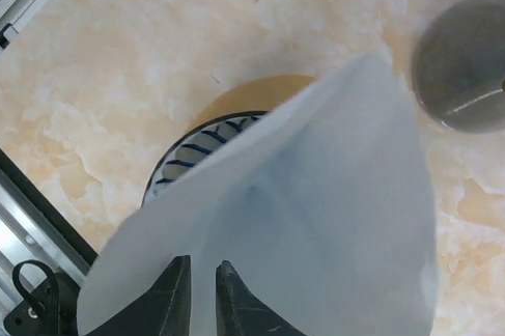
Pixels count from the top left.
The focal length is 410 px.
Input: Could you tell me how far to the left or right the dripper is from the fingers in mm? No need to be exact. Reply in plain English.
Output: Seen from the wrist camera, the dripper is offset from the fingertips by 184 millimetres to the right.
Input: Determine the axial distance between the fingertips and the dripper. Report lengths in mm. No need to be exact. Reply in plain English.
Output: The fingertips would come level with the dripper after a forward move of 179 millimetres.
